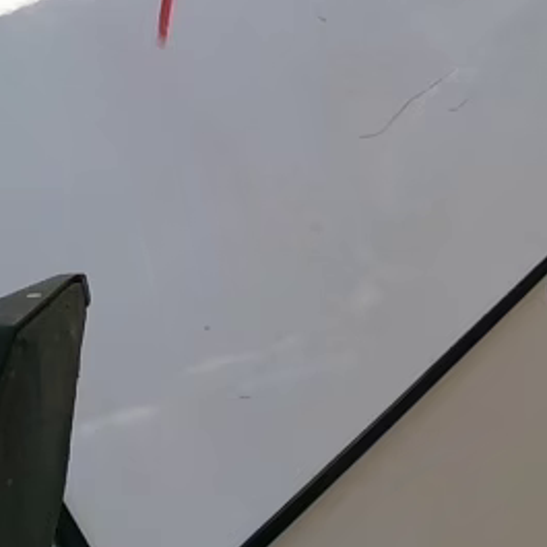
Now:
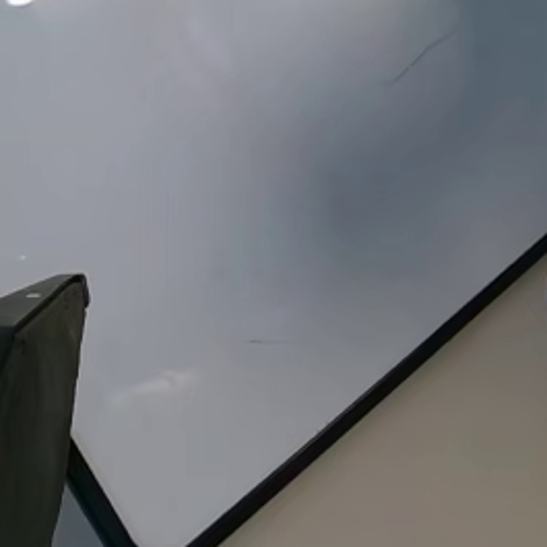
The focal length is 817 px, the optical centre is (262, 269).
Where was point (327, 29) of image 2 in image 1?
[312, 85]
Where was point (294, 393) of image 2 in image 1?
[281, 447]
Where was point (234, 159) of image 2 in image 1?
[223, 215]
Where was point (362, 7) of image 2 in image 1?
[345, 62]
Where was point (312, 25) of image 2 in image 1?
[298, 81]
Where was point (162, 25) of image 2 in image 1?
[153, 82]
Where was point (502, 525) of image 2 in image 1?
out of view
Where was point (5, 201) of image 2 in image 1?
out of view
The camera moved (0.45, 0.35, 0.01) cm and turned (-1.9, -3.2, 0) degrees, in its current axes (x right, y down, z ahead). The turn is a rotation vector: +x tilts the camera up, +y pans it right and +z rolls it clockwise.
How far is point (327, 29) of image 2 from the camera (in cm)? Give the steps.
Match in image 1: (312, 85)
Lens distortion: small
Without the rotation = (312, 85) rotated by (1.9, 3.2, 0) degrees = (359, 55)
Disparity in x = 359 - 327 = 32 px
Pixels from centre = 359 - 262 = 97 px
Depth = (focal length * move right - pixels from centre * move ahead) / disparity = (817 * 0.45 - 97 * 0.01) / 32 = (367.65 - 0.97) / 32 = 366.68 / 32 = 11.5 cm
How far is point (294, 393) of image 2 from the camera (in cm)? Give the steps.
Match in image 1: (281, 447)
Lens distortion: small
Without the rotation = (281, 447) rotated by (1.9, 3.2, 0) degrees = (326, 419)
Disparity in x = 326 - 294 = 32 px
Pixels from centre = 326 - 262 = 64 px
Depth = (focal length * move right - pixels from centre * move ahead) / disparity = (817 * 0.45 - 64 * 0.01) / 32 = (367.65 - 0.64) / 32 = 367.01 / 32 = 11.5 cm
